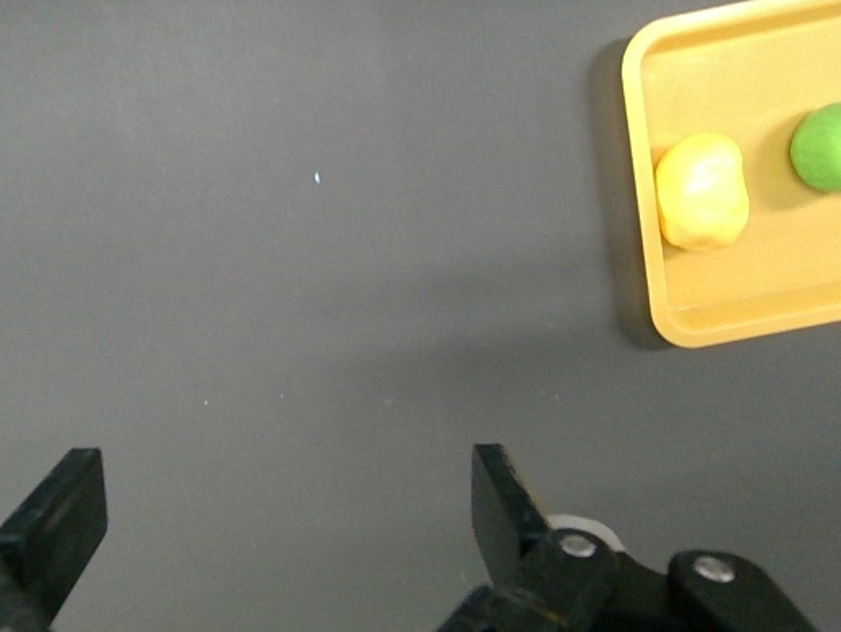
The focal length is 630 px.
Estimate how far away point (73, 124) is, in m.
0.518
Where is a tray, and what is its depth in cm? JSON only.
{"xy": [713, 316], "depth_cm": 52.5}
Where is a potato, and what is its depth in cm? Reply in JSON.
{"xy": [702, 192], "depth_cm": 47.2}
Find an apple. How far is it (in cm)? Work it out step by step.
Position in the image: (820, 148)
Endpoints: (816, 111), (816, 189)
Apparent size = 189 - 111 = 78 px
True size ≈ 6.1 cm
Distance from the camera = focal length × true size / apparent size = 630 × 6.1 / 78 = 49.3 cm
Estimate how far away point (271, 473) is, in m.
0.564
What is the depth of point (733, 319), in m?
0.517
